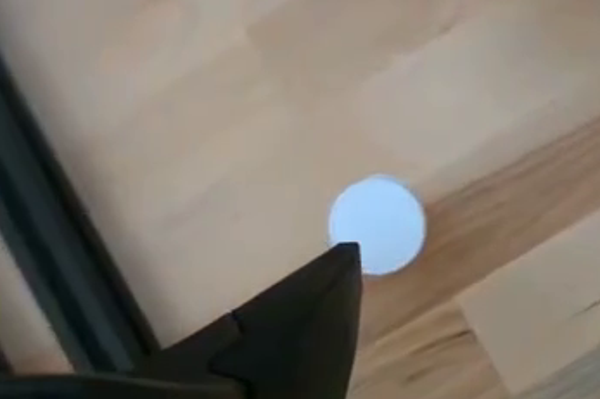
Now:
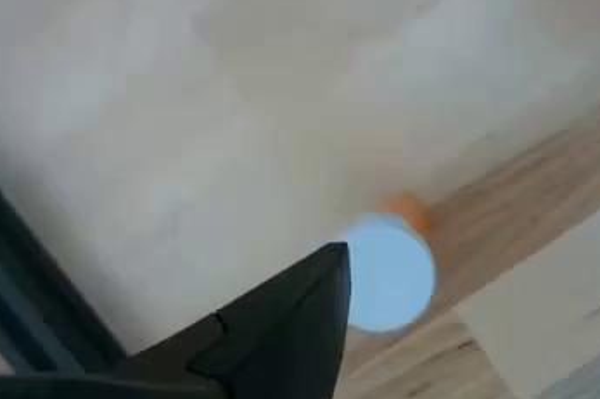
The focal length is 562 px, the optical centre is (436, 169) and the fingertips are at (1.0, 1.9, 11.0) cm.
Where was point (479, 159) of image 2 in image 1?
[483, 160]
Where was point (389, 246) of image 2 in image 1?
[386, 199]
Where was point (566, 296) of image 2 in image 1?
[558, 292]
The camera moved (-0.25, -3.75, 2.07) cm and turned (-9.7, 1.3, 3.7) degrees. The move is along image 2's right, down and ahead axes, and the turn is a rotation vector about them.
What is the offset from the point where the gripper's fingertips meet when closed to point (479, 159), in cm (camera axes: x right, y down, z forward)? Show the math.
Match in image 1: (483, 160)
Lens distortion: small
Corrected for the turn = (483, 160) rotated by (9.7, -1.3, -3.7) degrees = (467, 61)
Parallax in y = 61 - 159 = -98 px
Pixels from centre = 61 - 169 = -108 px
Depth = (focal length * move down - pixels from centre * move ahead) / parallax = (562 * (-3.75) - (-108) * 2.07) / (-98) = (-2107.5 - (-223.56)) / (-98) = -1883.94 / (-98) = 19.2 cm
Right of the camera = (x - centre x) * depth / focal length = (479 - 436) * 19.2 / 562 = 1.5 cm
Down from the camera = (y - centre y) * depth / focal length = (159 - 169) * 19.2 / 562 = -0.3 cm
From the fingertips = (right, down, depth) - fingertips = (1.5, -0.3, 19.2) - (1.0, 1.9, 11.0) = (0.5, -2.2, 8.2) cm
Between the fingers? no
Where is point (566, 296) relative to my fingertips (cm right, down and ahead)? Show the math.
Match in image 1: (558, 292)
Lens distortion: small
Corrected for the turn = (558, 292) rotated by (9.7, -1.3, -3.7) degrees = (547, 187)
Parallax in y = 187 - 296 = -109 px
Pixels from centre = 187 - 169 = 18 px
Depth = (focal length * move down - pixels from centre * move ahead) / parallax = (562 * (-3.75) - 18 * 2.07) / (-109) = (-2107.5 - 37.26) / (-109) = -2144.76 / (-109) = 19.7 cm
Right of the camera = (x - centre x) * depth / focal length = (566 - 436) * 19.7 / 562 = 4.6 cm
Down from the camera = (y - centre y) * depth / focal length = (296 - 169) * 19.7 / 562 = 4.5 cm
From the fingertips = (right, down, depth) - fingertips = (4.6, 4.5, 19.7) - (1.0, 1.9, 11.0) = (3.6, 2.6, 8.7) cm
Between the fingers? no
